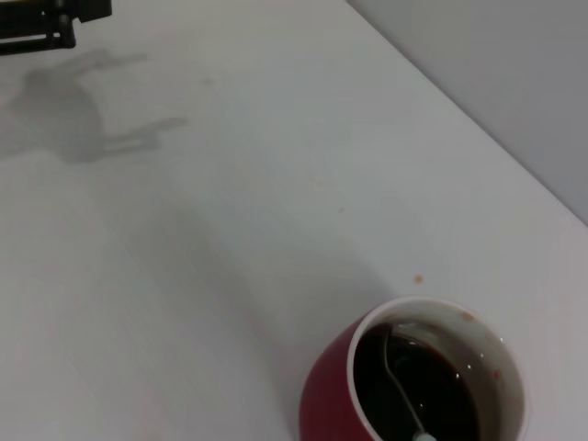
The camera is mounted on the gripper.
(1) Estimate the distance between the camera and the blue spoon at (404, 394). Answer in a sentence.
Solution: In camera coordinates, the blue spoon at (404, 394) has a depth of 27.9 cm.
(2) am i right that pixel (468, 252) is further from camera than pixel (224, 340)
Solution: Yes.
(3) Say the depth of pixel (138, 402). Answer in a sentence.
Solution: Relative to the camera, pixel (138, 402) sits at a depth of 28.4 cm.
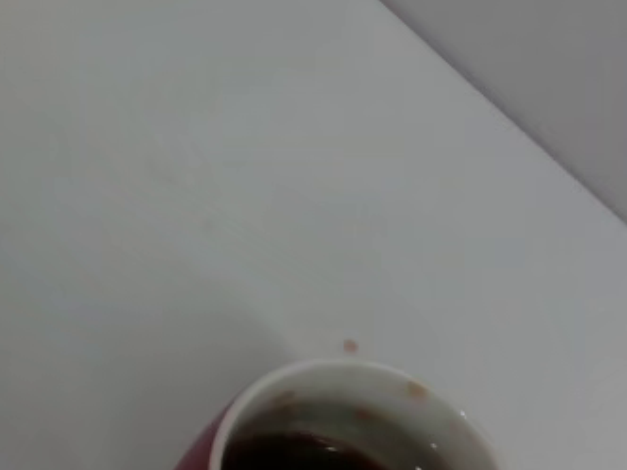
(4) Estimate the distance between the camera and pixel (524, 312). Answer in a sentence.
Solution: In camera coordinates, pixel (524, 312) has a depth of 44.8 cm.
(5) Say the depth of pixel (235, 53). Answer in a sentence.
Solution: Relative to the camera, pixel (235, 53) sits at a depth of 48.8 cm.
